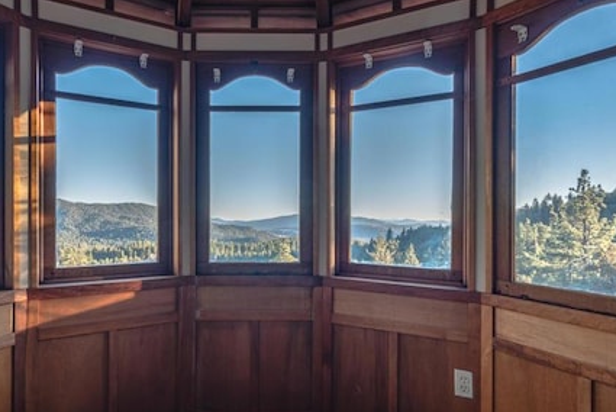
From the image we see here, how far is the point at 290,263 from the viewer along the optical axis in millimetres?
3093

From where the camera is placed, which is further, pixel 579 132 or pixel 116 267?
pixel 116 267

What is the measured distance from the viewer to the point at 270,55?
3051mm

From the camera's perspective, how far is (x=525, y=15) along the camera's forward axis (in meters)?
2.46

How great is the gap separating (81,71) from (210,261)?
4.49ft

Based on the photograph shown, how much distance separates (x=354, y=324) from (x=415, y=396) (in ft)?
1.68

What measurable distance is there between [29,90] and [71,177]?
505 millimetres

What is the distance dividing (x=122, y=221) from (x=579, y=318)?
2.37m

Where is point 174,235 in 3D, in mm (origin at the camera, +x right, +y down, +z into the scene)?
(-835, 186, 2917)

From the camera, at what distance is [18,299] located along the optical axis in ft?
7.55

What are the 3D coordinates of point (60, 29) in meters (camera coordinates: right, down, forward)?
(-1.36, -0.97, 2.52)

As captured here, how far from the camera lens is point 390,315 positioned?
2.81 m

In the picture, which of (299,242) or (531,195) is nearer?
(531,195)

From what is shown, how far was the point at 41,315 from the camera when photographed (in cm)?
240

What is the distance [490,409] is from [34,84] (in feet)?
9.51

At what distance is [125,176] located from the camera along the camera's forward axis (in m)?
2.79

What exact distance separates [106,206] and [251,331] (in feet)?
3.85

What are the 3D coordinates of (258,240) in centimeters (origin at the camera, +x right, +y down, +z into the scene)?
(-32, 22, 308)

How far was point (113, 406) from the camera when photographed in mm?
2646

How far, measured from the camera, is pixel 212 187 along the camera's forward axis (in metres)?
3.03
